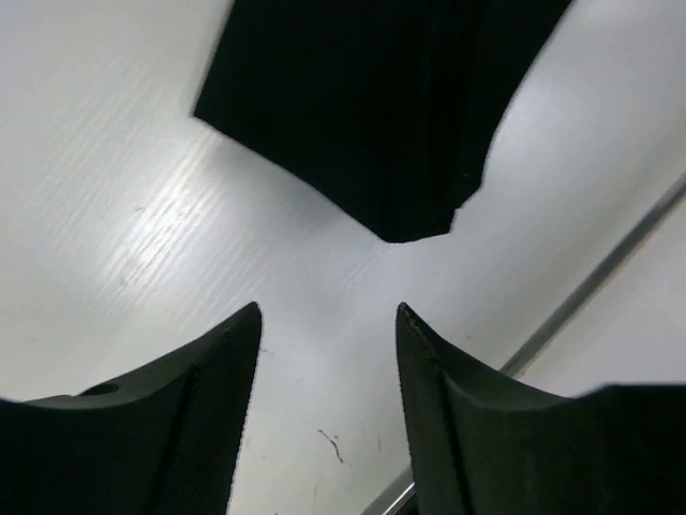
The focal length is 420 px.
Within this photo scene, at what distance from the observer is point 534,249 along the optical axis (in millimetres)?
316

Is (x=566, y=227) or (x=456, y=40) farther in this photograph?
(x=566, y=227)

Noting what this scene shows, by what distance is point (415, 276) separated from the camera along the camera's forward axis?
304 mm

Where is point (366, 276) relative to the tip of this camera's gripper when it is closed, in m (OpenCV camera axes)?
(0.022, -0.006, 0.147)

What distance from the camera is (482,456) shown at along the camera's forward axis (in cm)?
5.9

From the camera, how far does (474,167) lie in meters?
0.282

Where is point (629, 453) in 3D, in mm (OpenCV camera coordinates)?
(23, 15, 34)

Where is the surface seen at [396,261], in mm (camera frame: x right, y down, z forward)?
(37, 0, 297)

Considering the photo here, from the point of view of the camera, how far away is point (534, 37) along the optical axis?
0.265 meters

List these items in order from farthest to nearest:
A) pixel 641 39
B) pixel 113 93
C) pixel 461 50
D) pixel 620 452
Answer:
1. pixel 641 39
2. pixel 461 50
3. pixel 113 93
4. pixel 620 452

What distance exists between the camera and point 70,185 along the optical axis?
0.802 feet

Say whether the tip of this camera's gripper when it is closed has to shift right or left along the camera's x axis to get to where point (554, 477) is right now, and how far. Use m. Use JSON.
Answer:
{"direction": "right", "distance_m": 0.029}

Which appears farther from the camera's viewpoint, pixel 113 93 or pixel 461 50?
pixel 461 50

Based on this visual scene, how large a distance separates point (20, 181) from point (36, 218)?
22 millimetres

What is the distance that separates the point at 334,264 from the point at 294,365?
0.081 m

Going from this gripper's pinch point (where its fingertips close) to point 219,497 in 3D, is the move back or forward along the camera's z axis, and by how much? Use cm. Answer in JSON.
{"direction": "back", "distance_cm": 4.7}

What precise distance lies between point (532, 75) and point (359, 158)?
129 millimetres

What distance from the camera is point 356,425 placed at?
334 mm

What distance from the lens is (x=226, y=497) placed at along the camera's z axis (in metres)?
0.110

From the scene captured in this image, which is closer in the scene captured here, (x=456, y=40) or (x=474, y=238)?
(x=456, y=40)

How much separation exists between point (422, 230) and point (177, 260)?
161 millimetres

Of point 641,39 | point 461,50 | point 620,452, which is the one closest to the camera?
point 620,452

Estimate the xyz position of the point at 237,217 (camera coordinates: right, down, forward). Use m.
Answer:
(-0.067, -0.028, 0.268)

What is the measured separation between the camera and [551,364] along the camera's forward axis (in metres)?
0.347

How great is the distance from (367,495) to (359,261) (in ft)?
0.693

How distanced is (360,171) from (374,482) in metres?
0.261

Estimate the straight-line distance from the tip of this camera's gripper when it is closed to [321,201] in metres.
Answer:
0.138
